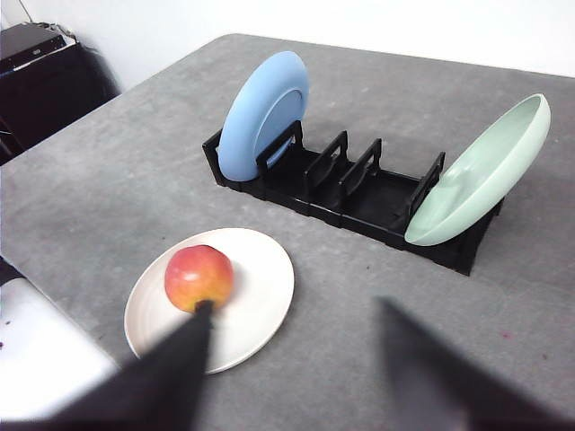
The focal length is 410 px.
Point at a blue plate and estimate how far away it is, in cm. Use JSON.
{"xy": [270, 101], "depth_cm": 51.6}
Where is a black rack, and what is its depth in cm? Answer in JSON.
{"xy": [362, 197], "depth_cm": 57.6}
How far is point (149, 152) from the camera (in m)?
0.77
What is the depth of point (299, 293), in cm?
48.6
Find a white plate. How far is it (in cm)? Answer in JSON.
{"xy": [246, 322], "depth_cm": 46.5}
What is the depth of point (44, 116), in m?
1.56
